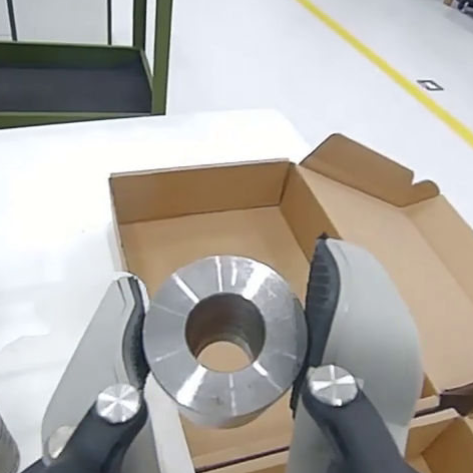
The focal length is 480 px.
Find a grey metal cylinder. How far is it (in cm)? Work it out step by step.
Pixel: (239, 301)
Edge pixels: (174, 273), (276, 400)
Span in the image = sqrt((276 - 174)^2 + (400 - 273)^2) = 163 px
Real span ≈ 3.9 cm
Distance = focal length * real span / span in the image = 480 * 3.9 / 163 = 11.5 cm
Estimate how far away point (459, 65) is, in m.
2.61
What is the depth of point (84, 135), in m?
0.65
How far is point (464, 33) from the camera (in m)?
3.03
